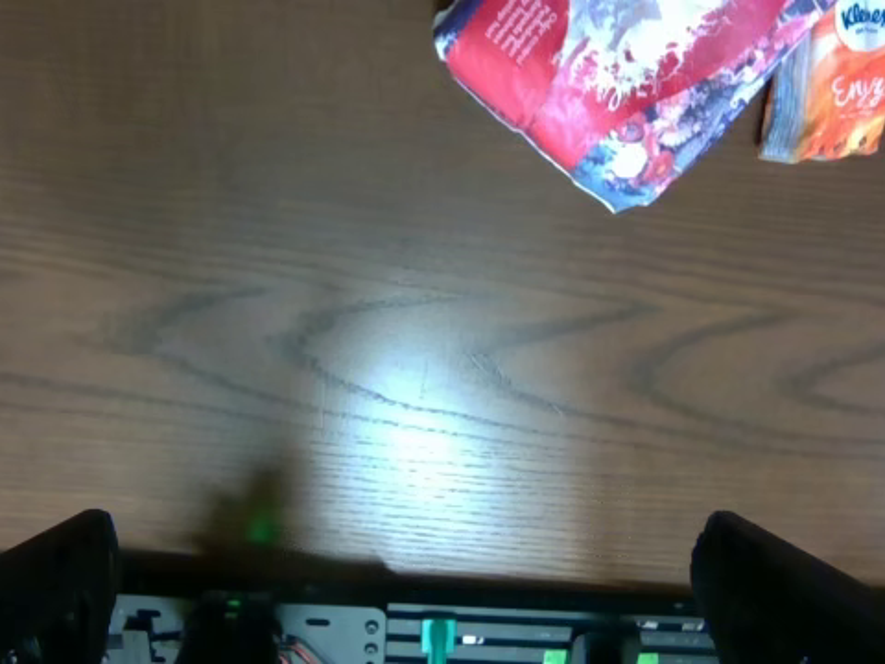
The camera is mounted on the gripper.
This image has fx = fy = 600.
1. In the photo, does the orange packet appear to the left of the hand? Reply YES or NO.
NO
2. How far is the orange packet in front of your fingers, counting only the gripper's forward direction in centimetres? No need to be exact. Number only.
22
